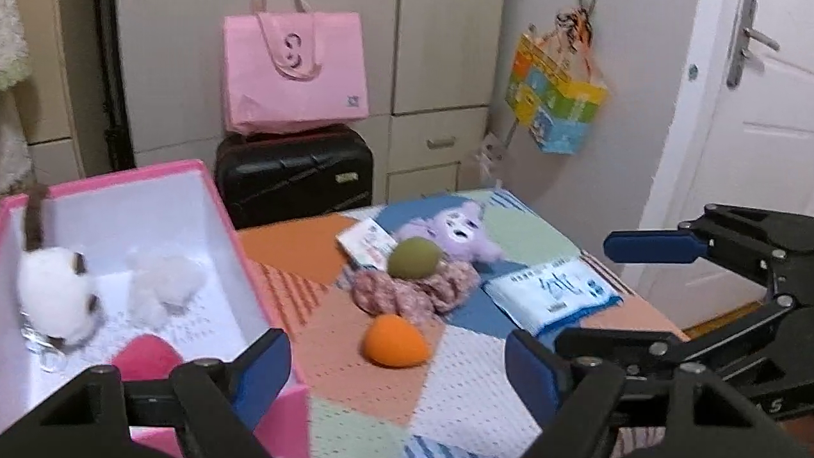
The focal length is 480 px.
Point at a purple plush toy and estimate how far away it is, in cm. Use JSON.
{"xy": [457, 231], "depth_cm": 48.3}
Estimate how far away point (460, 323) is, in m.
0.422
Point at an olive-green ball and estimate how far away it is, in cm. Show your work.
Position in the image: (414, 260)
Endpoints: (393, 250), (435, 270)
Apparent size = √((435 - 393)² + (270 - 250)²) = 47 px
Real size ≈ 4.1 cm
Distance = focal length × real size / apparent size = 480 × 4.1 / 47 = 41.9 cm
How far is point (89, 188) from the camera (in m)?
0.372
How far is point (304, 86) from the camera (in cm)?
100.9
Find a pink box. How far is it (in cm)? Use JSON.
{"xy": [165, 208], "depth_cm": 41.8}
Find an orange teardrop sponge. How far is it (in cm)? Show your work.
Position in the image: (393, 344)
Endpoints: (367, 330), (429, 358)
Apparent size = √((429 - 367)² + (358 - 330)²) = 68 px
Real size ≈ 5.4 cm
Distance = focal length × real size / apparent size = 480 × 5.4 / 68 = 38.1 cm
